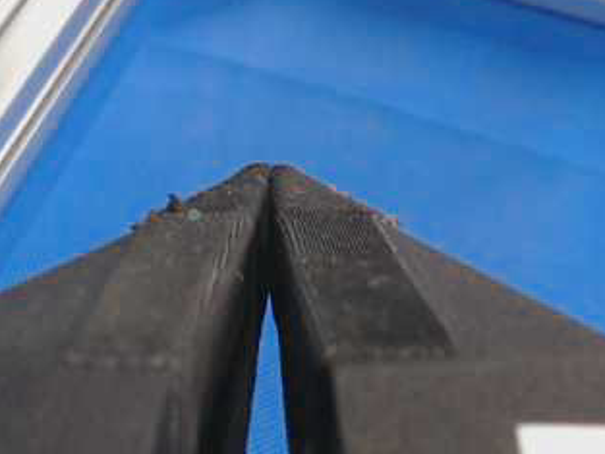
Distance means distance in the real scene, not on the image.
The vector from the point at (366, 163) to the point at (124, 439) has a length of 25 cm.
Measured from the camera, the point at (51, 447) is 7 cm away.
The depth of the point at (580, 203) minus the depth of the point at (124, 439) comes out to 24 cm.
